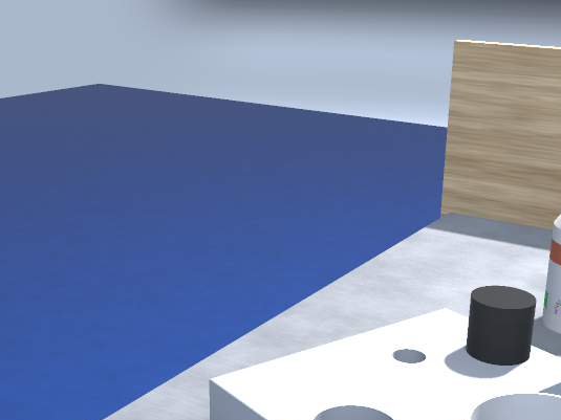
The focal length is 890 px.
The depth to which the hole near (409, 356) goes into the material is 0.009m.
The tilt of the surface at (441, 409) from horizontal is 0°.
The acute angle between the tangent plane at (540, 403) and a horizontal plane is 87°.
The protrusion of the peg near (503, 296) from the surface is 0.039m.
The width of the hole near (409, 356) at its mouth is 0.022m.
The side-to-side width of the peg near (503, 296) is 0.042m.
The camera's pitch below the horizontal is 16°.
